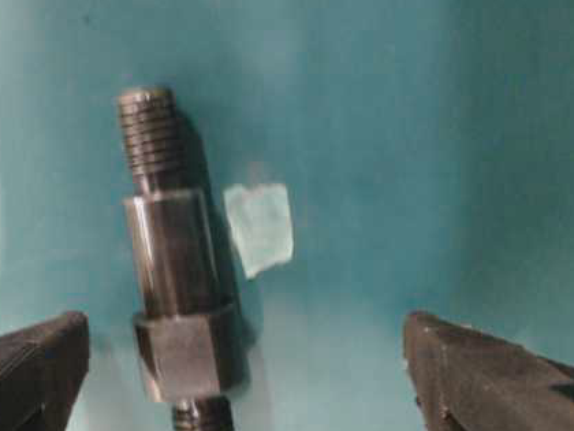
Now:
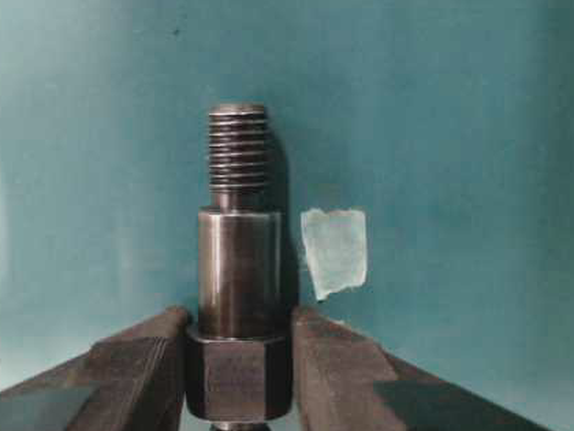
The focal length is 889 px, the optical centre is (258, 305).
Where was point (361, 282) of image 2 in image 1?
[288, 257]
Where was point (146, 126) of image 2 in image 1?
[67, 114]
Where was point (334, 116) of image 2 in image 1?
[249, 95]
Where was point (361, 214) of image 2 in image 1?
[283, 190]
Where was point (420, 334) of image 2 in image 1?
[350, 307]
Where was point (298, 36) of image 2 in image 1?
[208, 18]
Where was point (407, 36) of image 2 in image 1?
[315, 13]
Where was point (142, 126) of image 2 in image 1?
[63, 114]
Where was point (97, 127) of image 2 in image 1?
[20, 118]
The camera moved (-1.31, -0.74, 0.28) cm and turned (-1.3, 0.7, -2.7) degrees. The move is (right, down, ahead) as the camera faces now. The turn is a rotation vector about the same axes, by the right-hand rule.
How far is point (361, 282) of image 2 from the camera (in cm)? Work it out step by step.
Same point in image 1: (288, 257)
Lens distortion: small
Without the rotation = (288, 257) rotated by (1.3, -0.7, 2.7) degrees = (280, 238)
Disparity in x = 280 − 361 = -81 px
Pixels from centre = 280 − 258 = 22 px
Depth = (focal length × move right − pixels from centre × move ahead) / disparity = (889 × (-1.31) − 22 × 0.28) / (-81) = (-1164.59 − 6.16) / (-81) = -1170.75 / (-81) = 14.5 cm
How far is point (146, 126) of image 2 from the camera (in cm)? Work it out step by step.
Same point in image 1: (67, 114)
Lens distortion: small
Without the rotation = (67, 114) rotated by (1.3, -0.7, 2.7) degrees = (64, 83)
Disparity in x = 64 − 146 = -82 px
Pixels from centre = 64 − 258 = -194 px
Depth = (focal length × move right − pixels from centre × move ahead) / disparity = (889 × (-1.31) − (-194) × 0.28) / (-82) = (-1164.59 − (-54.32)) / (-82) = -1110.27 / (-82) = 13.5 cm
